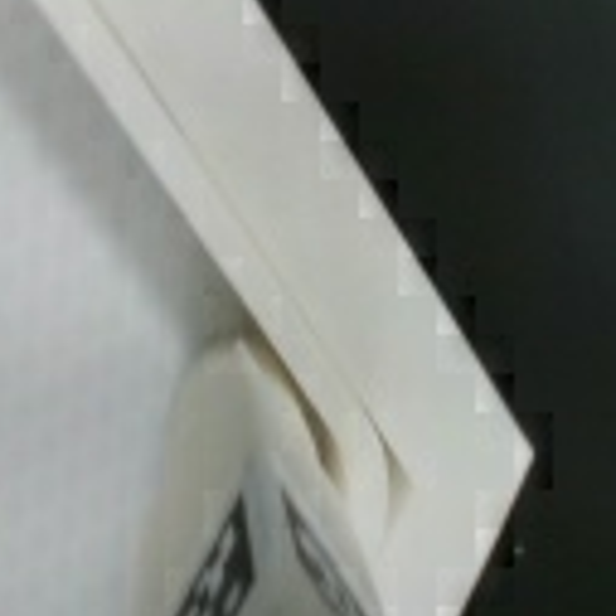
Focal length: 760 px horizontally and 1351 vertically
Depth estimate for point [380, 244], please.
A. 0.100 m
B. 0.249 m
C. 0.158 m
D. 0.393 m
C
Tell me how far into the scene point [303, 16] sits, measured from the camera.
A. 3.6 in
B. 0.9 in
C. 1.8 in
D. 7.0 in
D
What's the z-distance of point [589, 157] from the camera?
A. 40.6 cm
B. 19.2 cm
B
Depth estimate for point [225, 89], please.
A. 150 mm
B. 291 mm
A
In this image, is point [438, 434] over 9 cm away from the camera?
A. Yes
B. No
A
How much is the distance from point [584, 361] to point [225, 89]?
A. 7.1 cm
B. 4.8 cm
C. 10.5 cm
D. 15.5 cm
C
